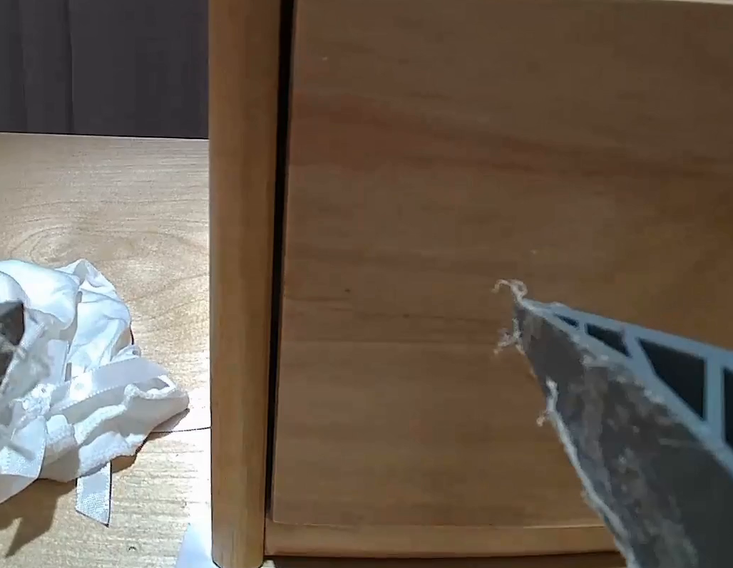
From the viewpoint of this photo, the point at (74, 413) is 0.215 m away.
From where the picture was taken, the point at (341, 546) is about 0.194 m away.
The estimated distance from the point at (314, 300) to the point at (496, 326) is 0.041 m.
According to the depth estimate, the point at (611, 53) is 0.133 m from the camera.
